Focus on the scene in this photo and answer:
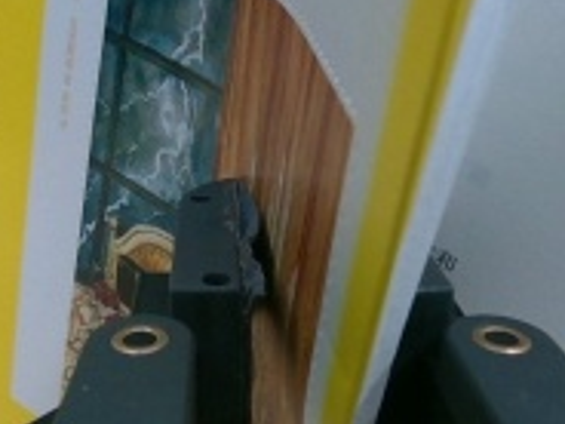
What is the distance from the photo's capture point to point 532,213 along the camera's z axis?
0.354 ft

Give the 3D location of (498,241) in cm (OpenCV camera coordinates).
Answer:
(3.5, 0.5, 11.1)

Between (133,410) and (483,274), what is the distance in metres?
0.07

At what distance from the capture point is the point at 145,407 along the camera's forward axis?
0.06 meters

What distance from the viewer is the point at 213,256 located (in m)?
0.09

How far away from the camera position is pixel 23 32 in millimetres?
120

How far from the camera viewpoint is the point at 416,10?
0.07 meters

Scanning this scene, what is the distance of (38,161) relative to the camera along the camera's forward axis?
0.429 feet

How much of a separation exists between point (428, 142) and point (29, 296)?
0.357 ft

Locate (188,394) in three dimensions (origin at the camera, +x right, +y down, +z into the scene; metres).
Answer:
(-0.010, 0.019, 0.067)

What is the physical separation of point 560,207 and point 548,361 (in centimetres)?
3.9

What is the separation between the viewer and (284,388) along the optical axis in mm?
92

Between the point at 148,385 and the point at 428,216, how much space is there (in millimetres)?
34

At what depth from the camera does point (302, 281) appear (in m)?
0.09

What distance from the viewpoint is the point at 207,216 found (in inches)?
4.01

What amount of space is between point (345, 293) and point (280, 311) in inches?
0.67

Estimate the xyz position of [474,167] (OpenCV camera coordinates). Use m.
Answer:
(0.030, -0.007, 0.110)

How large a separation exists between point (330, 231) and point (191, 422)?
0.03 meters
